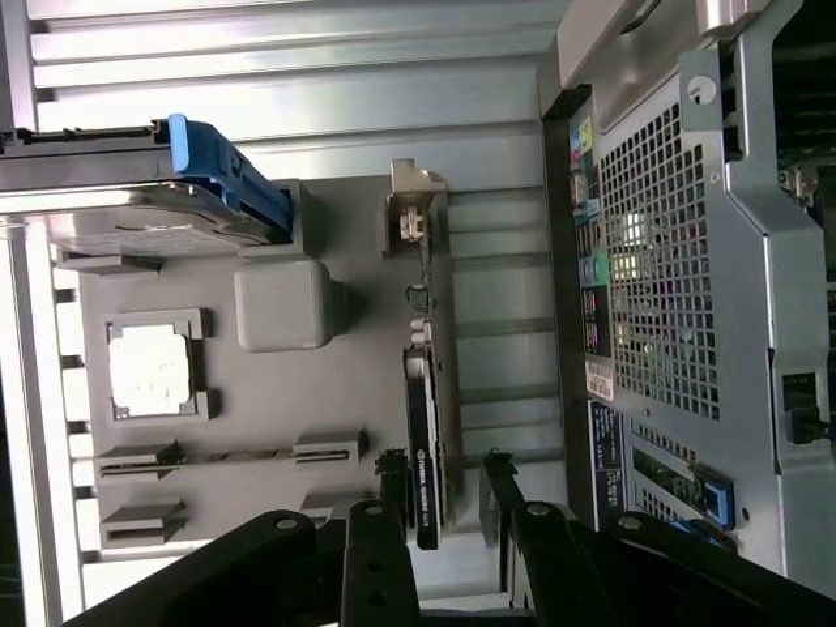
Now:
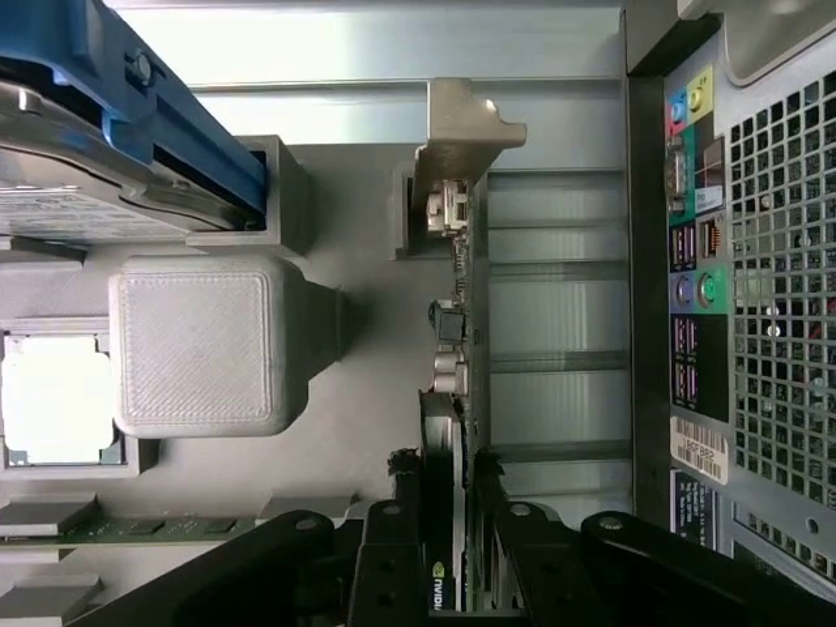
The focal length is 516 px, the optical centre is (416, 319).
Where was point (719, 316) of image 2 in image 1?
[603, 286]
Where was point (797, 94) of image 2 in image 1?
[625, 143]
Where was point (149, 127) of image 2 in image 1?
[239, 192]
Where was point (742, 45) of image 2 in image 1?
[605, 103]
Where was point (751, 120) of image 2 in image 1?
[609, 156]
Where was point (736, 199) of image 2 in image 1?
[605, 207]
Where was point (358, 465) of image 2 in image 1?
[363, 408]
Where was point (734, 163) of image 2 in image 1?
[603, 183]
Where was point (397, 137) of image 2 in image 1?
[379, 170]
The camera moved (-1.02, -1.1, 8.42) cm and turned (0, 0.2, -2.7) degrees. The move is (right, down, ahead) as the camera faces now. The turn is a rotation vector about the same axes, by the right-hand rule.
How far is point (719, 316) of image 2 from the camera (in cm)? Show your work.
Same point in image 1: (603, 286)
Lens distortion: small
With the camera's turn undone = (603, 286) rotated by (0, -0.2, 2.7) degrees = (602, 295)
Shift in x = 602 − 719 = -117 px
Pixels from centre = 602 − 416 = 186 px
Depth = (focal length × move right − pixels from centre × move ahead) ÷ shift = (516 × (-1.02) − 186 × 8.42) ÷ (-117) = (-526.32 − 1566.12) ÷ (-117) = -2092.44 ÷ (-117) = 17.9 cm
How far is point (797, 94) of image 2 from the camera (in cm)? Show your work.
Same point in image 1: (625, 143)
Lens distortion: small
With the camera's turn undone = (625, 143) rotated by (0, -0.2, 2.7) degrees = (631, 153)
Shift in x = 631 − 797 = -166 px
Pixels from centre = 631 − 416 = 215 px
Depth = (focal length × move right − pixels from centre × move ahead) ÷ shift = (516 × (-1.02) − 215 × 8.42) ÷ (-166) = (-526.32 − 1810.3) ÷ (-166) = -2336.62 ÷ (-166) = 14.1 cm
